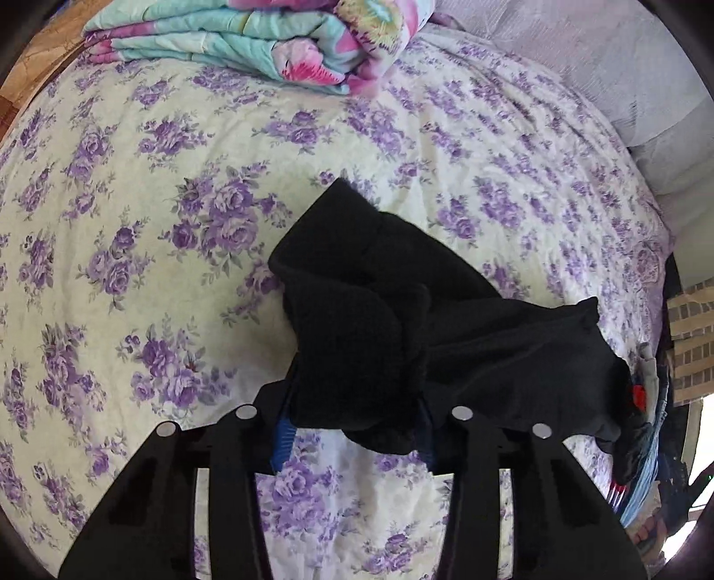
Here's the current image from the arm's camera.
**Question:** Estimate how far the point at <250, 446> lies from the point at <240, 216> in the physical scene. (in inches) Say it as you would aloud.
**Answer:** five inches

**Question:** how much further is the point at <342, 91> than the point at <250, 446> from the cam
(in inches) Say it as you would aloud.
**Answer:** five inches

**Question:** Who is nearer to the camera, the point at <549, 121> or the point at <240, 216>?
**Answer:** the point at <240, 216>

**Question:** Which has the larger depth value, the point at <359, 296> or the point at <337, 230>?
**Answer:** the point at <337, 230>

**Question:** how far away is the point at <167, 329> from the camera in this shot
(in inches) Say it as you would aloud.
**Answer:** five inches

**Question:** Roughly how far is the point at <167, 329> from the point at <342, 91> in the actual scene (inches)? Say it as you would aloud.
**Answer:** nine inches

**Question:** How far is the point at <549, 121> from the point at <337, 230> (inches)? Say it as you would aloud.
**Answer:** twenty-one inches

